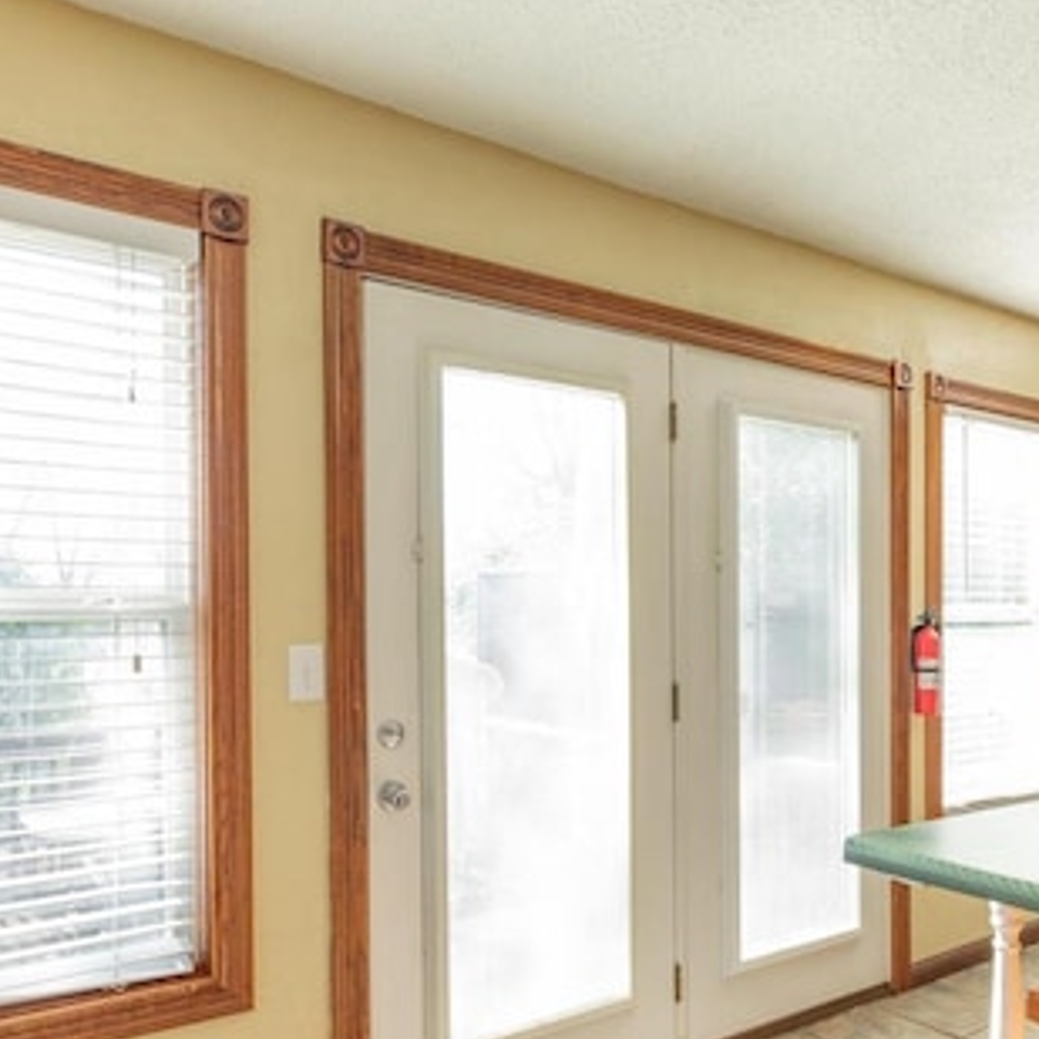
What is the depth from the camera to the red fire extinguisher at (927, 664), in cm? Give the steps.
Opposite edges: (926, 611), (926, 718)
Physical size parallel to the image plane ≈ 36.6 cm
Size in pixels = 718 - 611 = 107 px
Focal length ≈ 990 px
Depth = focal length × physical size / size in pixels = 990 × 36.6 / 107 = 338.6 cm
